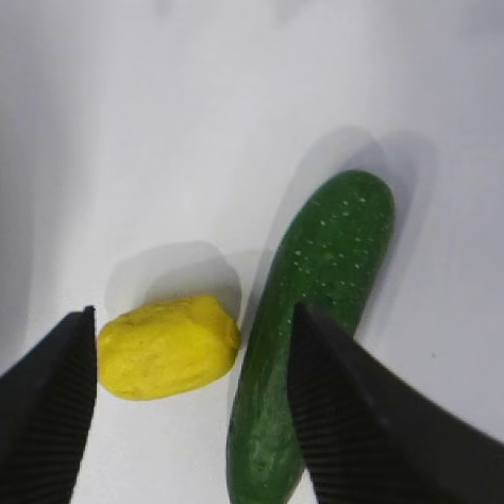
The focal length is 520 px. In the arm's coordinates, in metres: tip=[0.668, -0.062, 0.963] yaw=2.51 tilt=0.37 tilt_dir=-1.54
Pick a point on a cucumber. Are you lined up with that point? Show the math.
Cucumber: pixel (333, 247)
Going straight down, the gripper lands at: (253, 242)
Offset right in the picture: about 0.039 m
Offset up in the picture: about 0.005 m
Picture right, in the arm's axes = (cos(yaw), sin(yaw)) = (cos(2.51), sin(2.51)) = (-0.807, 0.590)
Picture up, in the arm's axes = (-sin(yaw), cos(yaw)) = (-0.590, -0.807)
Move = offset right * picture right + offset up * picture up = 0.039 * (-0.807, 0.590) + 0.005 * (-0.590, -0.807) = (-0.034, 0.019) m
New position = tip + move = (0.668, -0.062) + (-0.034, 0.019) = (0.634, -0.043) m
Length of the move = sqrt((-0.034)^2 + 0.019^2) = 0.039 m
Lined up (within 0.02 m)? 0.039 >= 0.02, so no
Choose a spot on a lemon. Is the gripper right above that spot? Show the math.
Lemon: pixel (163, 350)
Going straight down, the gripper lands at: (253, 242)
Offset right in the picture: about -0.039 m
Offset up in the picture: about -0.047 m
Picture right, in the arm's axes = (cos(yaw), sin(yaw)) = (cos(2.51), sin(2.51)) = (-0.807, 0.590)
Picture up, in the arm's axes = (-sin(yaw), cos(yaw)) = (-0.590, -0.807)
Move = offset right * picture right + offset up * picture up = -0.039 * (-0.807, 0.590) + (-0.047) * (-0.590, -0.807) = (0.059, 0.015) m
New position = tip + move = (0.668, -0.062) + (0.059, 0.015) = (0.727, -0.047) m
Length of the move = sqrt(0.059^2 + 0.015^2) = 0.061 m
Lined up (within 0.02 m)? 0.061 >= 0.02, so no
